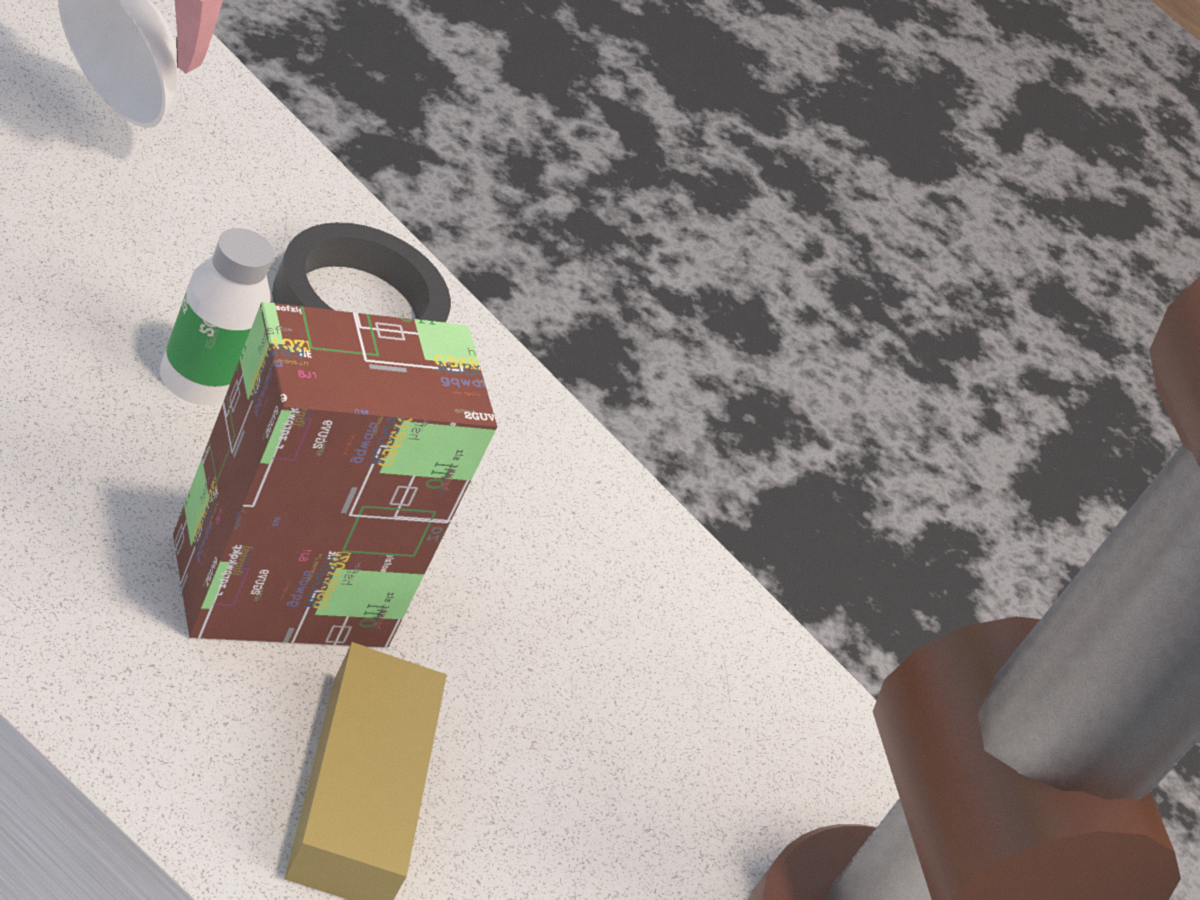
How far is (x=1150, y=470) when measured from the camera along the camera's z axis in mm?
2854

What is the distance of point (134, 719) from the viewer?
3.633 feet

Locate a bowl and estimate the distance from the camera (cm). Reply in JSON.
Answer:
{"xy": [124, 55], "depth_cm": 139.2}

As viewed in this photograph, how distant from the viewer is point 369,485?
110.1 cm

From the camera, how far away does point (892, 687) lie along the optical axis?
1.077m

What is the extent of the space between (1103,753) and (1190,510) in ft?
0.408

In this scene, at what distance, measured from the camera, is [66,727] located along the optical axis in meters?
1.089

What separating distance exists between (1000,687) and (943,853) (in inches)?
3.03

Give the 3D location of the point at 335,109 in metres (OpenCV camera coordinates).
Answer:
(-0.312, -0.402, 2.739)

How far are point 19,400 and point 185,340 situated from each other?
93 millimetres

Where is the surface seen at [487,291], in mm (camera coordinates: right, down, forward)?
(-126, -178, 2608)

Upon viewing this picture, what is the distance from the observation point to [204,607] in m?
1.139

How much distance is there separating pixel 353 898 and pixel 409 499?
19.0 centimetres

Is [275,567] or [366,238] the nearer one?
[275,567]

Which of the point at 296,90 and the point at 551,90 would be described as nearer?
the point at 296,90

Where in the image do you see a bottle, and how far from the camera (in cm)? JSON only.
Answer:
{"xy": [217, 317], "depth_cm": 122.9}

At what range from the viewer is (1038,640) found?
1.001 meters

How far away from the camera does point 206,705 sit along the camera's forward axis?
44.46 inches
